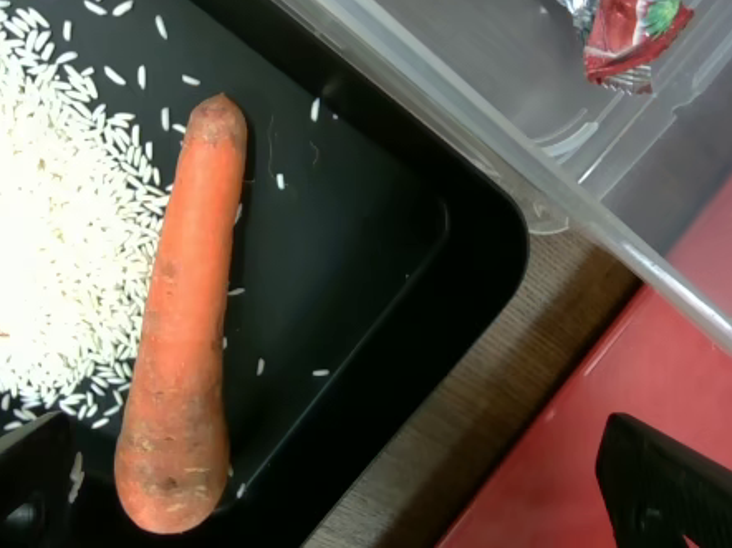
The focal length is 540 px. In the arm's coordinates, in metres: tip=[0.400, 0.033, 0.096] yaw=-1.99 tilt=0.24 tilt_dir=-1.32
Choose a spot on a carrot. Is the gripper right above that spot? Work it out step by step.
Carrot: at (173, 451)
Spot straight below the gripper: (286, 257)
Error right in the image: about -0.039 m
Error up in the image: about -0.052 m
Image right, in the arm's axes = (cos(yaw), sin(yaw)) = (cos(-1.99), sin(-1.99)) = (-0.407, -0.913)
Image up, in the arm's axes = (-sin(yaw), cos(yaw)) = (0.913, -0.407)
Move = error right * image right + error up * image up = -0.039 * (-0.407, -0.913) + (-0.052) * (0.913, -0.407) = (-0.032, 0.057) m
New position = tip + move = (0.400, 0.033) + (-0.032, 0.057) = (0.368, 0.090) m
Length of the move = sqrt((-0.032)^2 + 0.057^2) = 0.065 m
Lined up (within 0.02 m)? 0.065 >= 0.02, so no
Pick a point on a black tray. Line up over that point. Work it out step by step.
Black tray: at (383, 250)
Spot straight below the gripper: (286, 257)
Error right in the image: about 0.036 m
Error up in the image: about 0.001 m
Image right, in the arm's axes = (cos(yaw), sin(yaw)) = (cos(-1.99), sin(-1.99)) = (-0.407, -0.913)
Image up, in the arm's axes = (-sin(yaw), cos(yaw)) = (0.913, -0.407)
Move = error right * image right + error up * image up = 0.036 * (-0.407, -0.913) + 0.001 * (0.913, -0.407) = (-0.014, -0.033) m
New position = tip + move = (0.400, 0.033) + (-0.014, -0.033) = (0.386, 0.000) m
Length of the move = sqrt((-0.014)^2 + (-0.033)^2) = 0.036 m
Lined up before the move (within 0.02 m)? 0.036 >= 0.02, so no
